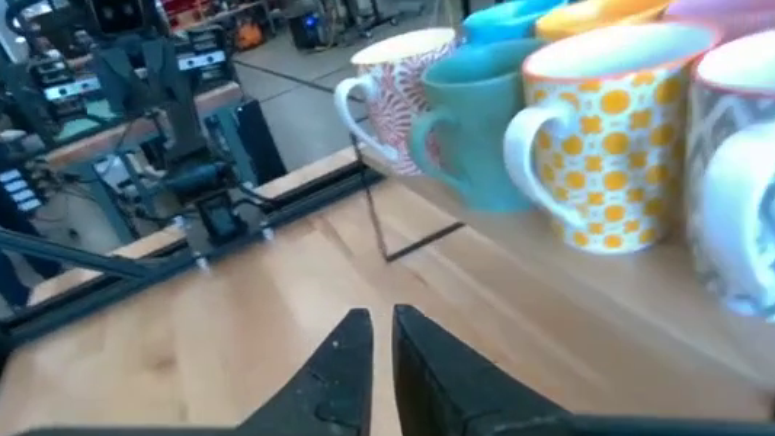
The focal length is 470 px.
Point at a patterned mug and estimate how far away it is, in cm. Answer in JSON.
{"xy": [743, 92], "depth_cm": 16.3}
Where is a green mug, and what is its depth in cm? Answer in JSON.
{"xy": [471, 127], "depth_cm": 29.5}
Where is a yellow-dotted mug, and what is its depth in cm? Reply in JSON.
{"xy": [595, 137], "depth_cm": 22.6}
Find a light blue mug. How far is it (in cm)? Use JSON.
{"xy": [500, 22], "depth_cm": 39.9}
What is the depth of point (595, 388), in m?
0.37
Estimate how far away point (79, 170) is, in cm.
192.8
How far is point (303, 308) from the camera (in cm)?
55.8
